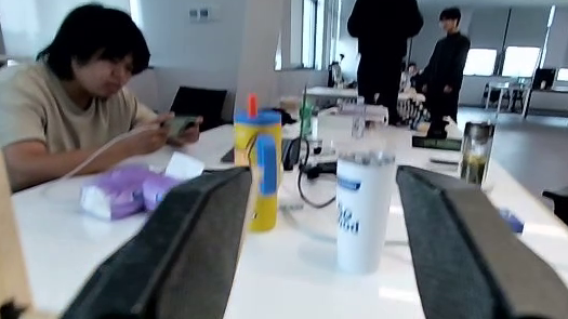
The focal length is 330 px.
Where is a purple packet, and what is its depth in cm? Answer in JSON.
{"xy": [113, 197], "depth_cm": 62.2}
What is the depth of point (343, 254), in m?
0.492
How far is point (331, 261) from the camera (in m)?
0.513
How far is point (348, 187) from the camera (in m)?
0.457
